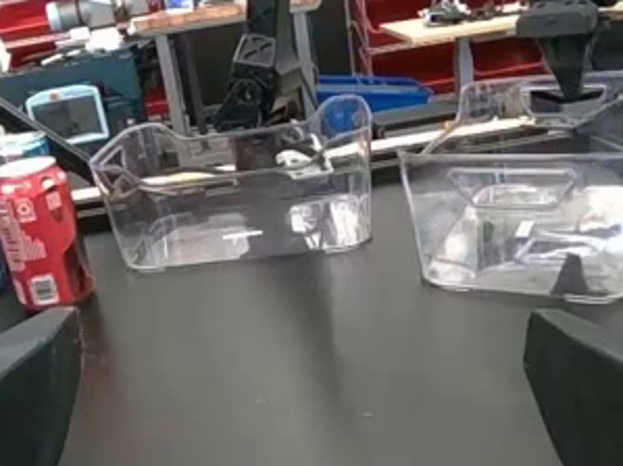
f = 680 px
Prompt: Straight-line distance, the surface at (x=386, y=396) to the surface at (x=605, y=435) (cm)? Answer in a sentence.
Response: The straight-line distance between the surface at (x=386, y=396) and the surface at (x=605, y=435) is 32.0 centimeters.

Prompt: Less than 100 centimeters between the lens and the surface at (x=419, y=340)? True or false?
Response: true

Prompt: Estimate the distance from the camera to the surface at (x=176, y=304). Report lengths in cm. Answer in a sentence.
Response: The distance between the camera and the surface at (x=176, y=304) comes out to 54.8 centimeters.

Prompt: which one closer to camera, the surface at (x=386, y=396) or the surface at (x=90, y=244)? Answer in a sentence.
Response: When the surface at (x=386, y=396) and the surface at (x=90, y=244) are compared by distance to the camera, the closer is the surface at (x=386, y=396).

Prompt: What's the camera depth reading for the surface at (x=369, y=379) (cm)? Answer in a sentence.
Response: The depth of the surface at (x=369, y=379) is 42.1 centimeters.

